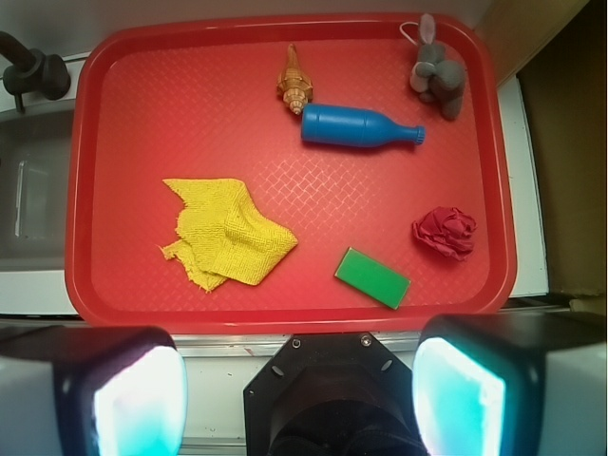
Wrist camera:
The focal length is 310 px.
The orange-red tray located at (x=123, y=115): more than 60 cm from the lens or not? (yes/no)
No.

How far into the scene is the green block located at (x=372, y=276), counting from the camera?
It's about 27.8 cm away.

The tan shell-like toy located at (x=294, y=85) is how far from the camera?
About 28.4 cm.

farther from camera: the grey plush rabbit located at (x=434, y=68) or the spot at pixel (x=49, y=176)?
That would be the spot at pixel (x=49, y=176).

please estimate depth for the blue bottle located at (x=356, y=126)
The depth is 27.5 cm.

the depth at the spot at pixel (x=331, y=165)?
29.9 cm from the camera.

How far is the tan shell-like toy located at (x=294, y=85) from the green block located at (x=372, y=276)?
It comes to 18.8 cm.

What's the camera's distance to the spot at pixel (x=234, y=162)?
It's 30.3 cm away.

